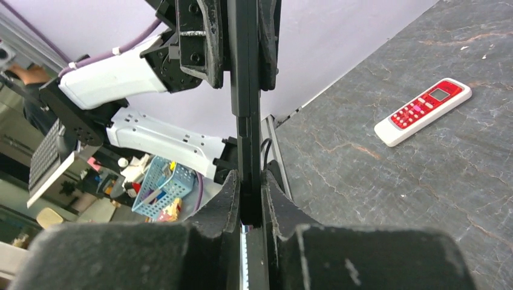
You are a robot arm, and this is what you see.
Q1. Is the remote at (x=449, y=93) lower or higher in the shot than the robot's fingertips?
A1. In the shot, the remote at (x=449, y=93) appears higher than the robot's fingertips.

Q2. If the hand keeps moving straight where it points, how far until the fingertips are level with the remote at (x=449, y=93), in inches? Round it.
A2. I'd say 9 in.

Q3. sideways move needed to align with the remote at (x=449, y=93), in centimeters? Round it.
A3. About 29 cm to the right, I think.

